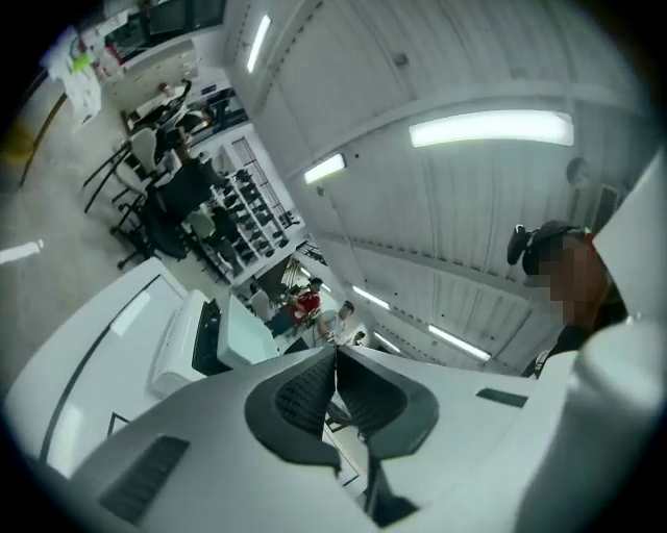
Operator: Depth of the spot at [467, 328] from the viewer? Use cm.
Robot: 226.4 cm from the camera.
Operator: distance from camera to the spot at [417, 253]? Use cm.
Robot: Approximately 236.3 cm.
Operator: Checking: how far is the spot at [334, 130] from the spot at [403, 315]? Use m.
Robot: My estimate is 4.175 m.
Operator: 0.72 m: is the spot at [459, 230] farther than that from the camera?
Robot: Yes
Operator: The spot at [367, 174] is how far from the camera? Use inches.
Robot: Its depth is about 83.9 in.
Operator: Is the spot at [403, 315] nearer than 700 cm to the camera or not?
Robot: Yes
